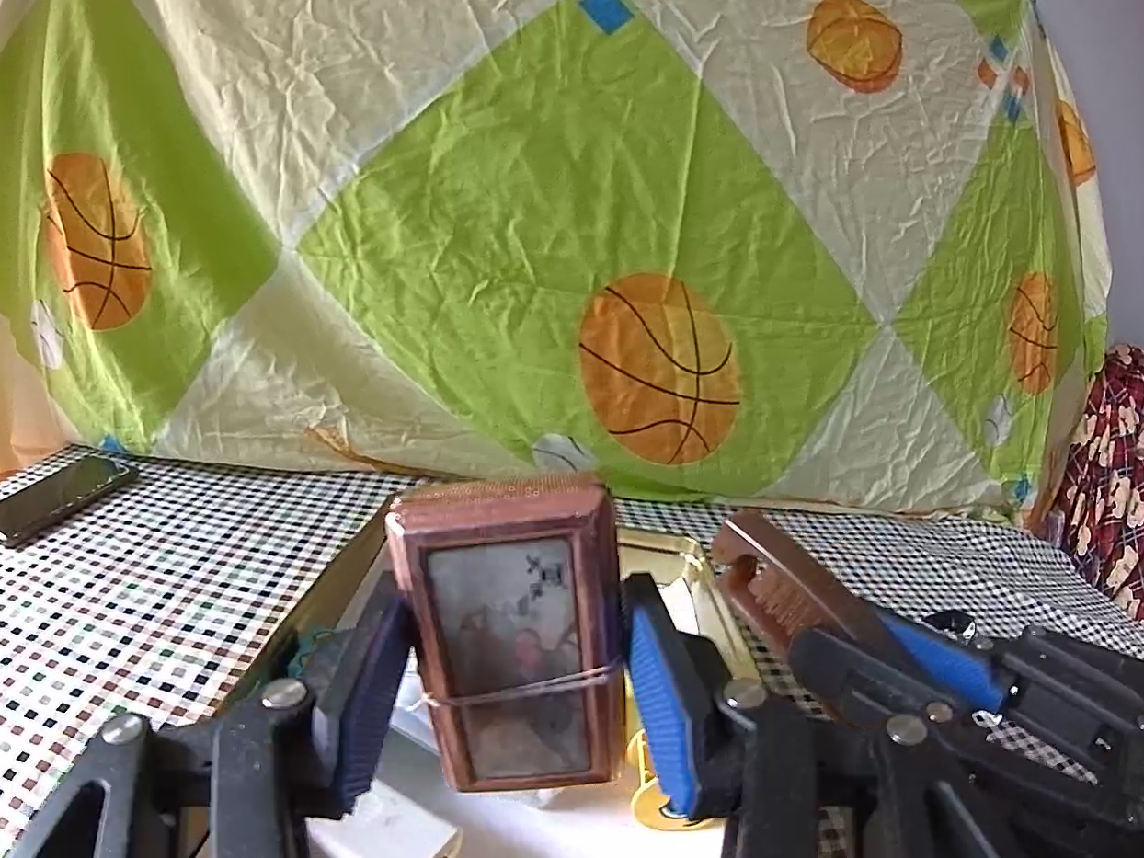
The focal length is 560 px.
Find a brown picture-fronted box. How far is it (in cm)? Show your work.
Position in the image: (508, 573)
Opposite edges: (420, 642), (619, 627)
Size in the image = √((619 - 420)² + (642 - 627)²) = 200 px
Real size ≈ 3.9 cm
Depth = focal length × real size / size in the image = 560 × 3.9 / 200 = 10.9 cm
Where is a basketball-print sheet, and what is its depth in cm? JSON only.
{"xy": [426, 145], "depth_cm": 38.5}
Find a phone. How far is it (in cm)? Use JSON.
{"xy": [68, 490], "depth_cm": 35.4}
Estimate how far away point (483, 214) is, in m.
0.407
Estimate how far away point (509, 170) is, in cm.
39.6
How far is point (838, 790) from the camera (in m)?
0.062
